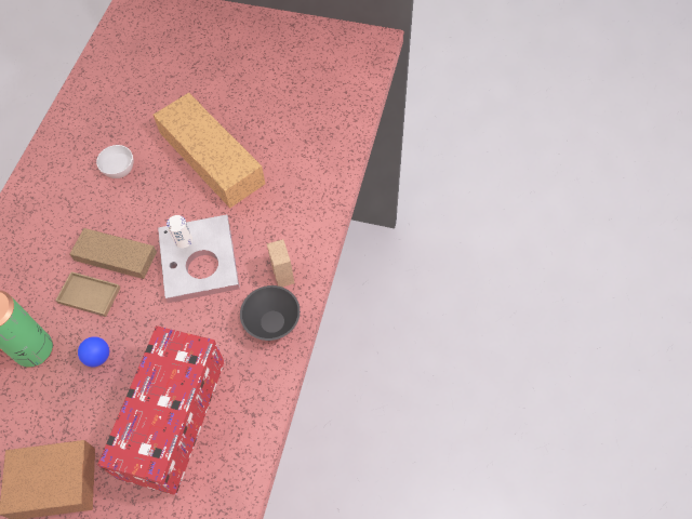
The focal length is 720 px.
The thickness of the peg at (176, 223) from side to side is 3 centimetres.
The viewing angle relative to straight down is 29 deg.
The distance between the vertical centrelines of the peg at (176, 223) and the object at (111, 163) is 19 centimetres.
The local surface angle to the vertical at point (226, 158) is 90 deg.
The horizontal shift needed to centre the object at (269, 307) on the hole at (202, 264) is 13 centimetres.
